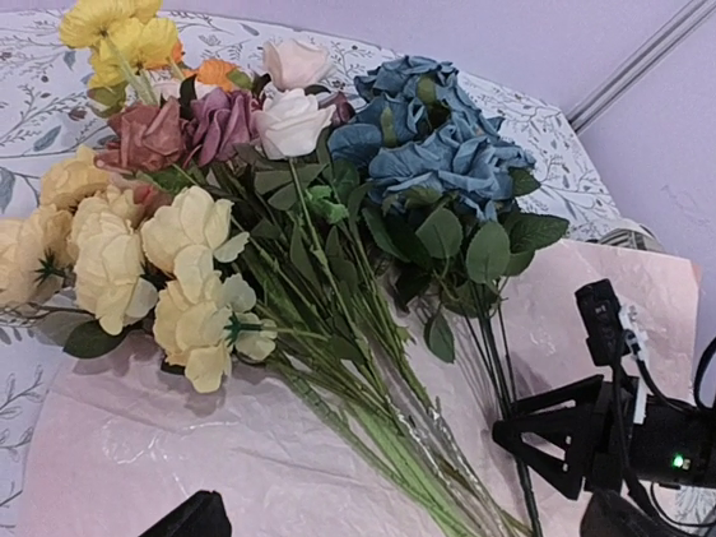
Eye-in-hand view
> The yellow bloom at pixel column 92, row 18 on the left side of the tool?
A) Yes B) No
A)
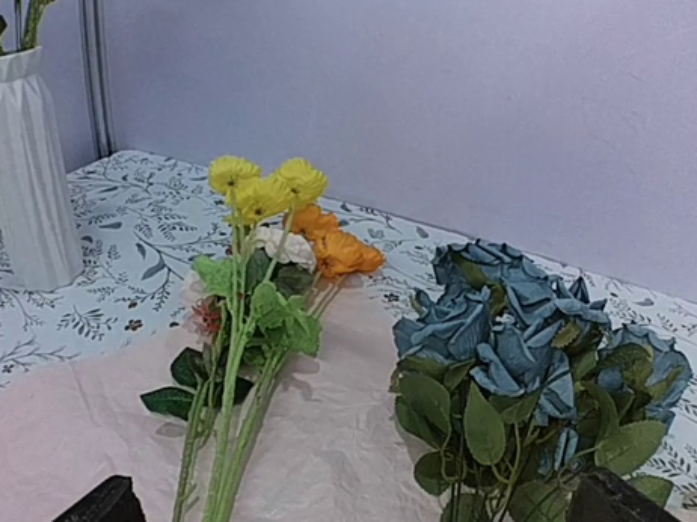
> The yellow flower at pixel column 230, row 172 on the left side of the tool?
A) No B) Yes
B)
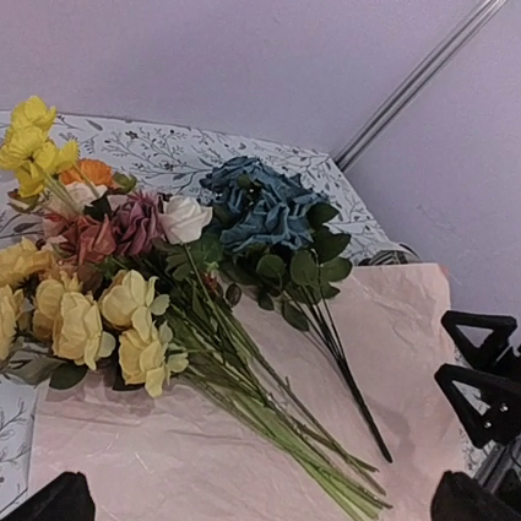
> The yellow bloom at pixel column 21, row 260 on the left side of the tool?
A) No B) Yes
B)
